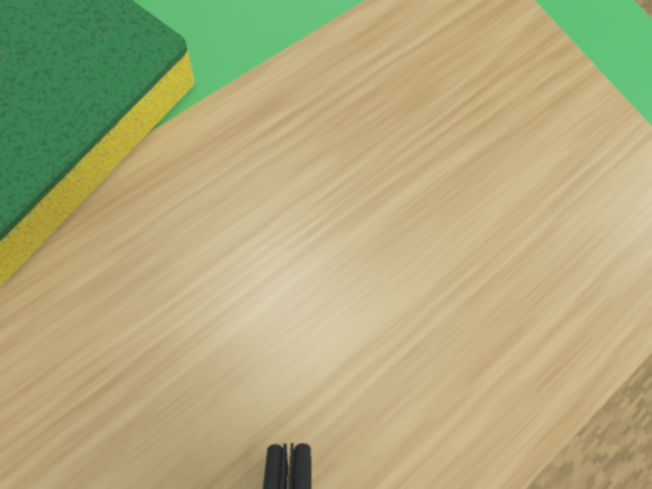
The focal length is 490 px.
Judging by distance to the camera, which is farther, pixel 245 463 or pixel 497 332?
pixel 497 332

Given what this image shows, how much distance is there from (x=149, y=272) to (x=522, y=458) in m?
0.163

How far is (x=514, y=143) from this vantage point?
0.227 meters

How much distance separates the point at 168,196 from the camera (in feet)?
0.652

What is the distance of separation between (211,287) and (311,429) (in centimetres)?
6.6

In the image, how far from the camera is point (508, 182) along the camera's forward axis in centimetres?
22.2

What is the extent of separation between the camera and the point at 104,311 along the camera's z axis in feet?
0.606

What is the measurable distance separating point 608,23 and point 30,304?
298mm

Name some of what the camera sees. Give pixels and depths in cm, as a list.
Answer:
- sponge (74, 106): 17.2 cm

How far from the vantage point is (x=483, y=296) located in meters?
0.207

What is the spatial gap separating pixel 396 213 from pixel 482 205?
0.130ft

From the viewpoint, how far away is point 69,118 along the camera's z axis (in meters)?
0.171

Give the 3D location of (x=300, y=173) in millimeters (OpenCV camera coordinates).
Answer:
(-11, -30, 209)

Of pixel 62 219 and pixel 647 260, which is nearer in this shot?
pixel 62 219

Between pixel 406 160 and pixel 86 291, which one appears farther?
pixel 406 160

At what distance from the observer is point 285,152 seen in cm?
21.1

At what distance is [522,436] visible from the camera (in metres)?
0.195

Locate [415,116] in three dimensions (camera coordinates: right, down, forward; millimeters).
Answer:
(41, -58, 224)
